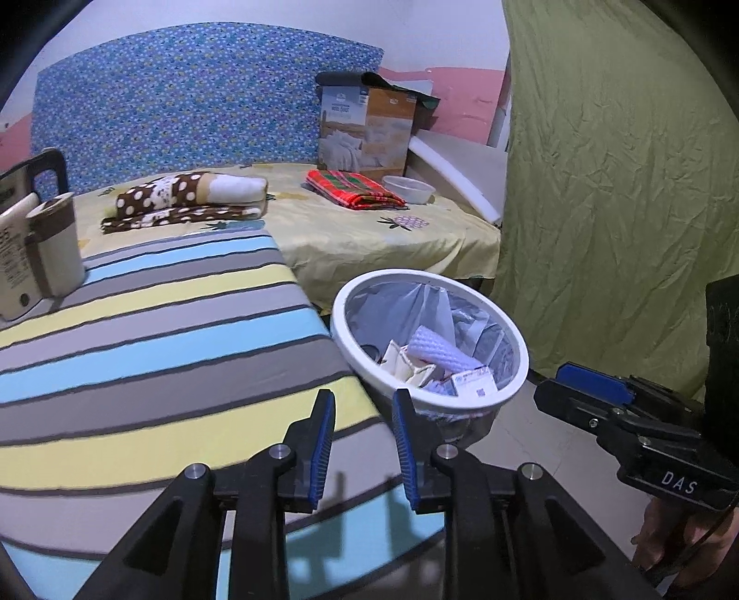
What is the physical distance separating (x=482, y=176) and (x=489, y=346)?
0.95 meters

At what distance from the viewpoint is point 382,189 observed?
1012 mm

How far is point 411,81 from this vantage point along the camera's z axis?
1.17 m

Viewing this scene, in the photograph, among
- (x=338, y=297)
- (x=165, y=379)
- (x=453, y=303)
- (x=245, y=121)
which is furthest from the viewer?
(x=245, y=121)

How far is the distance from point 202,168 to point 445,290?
135.0 centimetres

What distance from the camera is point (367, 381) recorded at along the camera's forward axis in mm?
254

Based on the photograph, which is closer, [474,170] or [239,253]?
[239,253]

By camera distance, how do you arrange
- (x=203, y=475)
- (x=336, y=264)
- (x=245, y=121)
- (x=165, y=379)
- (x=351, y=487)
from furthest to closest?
1. (x=245, y=121)
2. (x=336, y=264)
3. (x=165, y=379)
4. (x=351, y=487)
5. (x=203, y=475)

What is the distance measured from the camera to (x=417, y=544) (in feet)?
0.46

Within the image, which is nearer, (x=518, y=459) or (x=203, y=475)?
(x=203, y=475)

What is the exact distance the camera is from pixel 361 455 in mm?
190

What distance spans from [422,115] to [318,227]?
104.1cm

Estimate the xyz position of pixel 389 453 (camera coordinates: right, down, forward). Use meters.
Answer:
(0.017, 0.096, 0.195)

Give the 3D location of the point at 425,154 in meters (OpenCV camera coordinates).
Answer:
(0.287, -0.821, 1.190)

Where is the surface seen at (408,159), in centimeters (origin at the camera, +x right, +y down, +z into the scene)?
(22.1, -85.5, 130.0)

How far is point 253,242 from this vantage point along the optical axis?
41.5 centimetres

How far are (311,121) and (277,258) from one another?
4.325 ft

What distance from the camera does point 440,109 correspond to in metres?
1.11

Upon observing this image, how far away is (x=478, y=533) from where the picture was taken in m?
0.05

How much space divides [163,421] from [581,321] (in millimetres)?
1158

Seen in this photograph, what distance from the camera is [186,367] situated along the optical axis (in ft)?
0.70

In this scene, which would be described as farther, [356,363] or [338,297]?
[338,297]

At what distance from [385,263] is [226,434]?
2.060ft
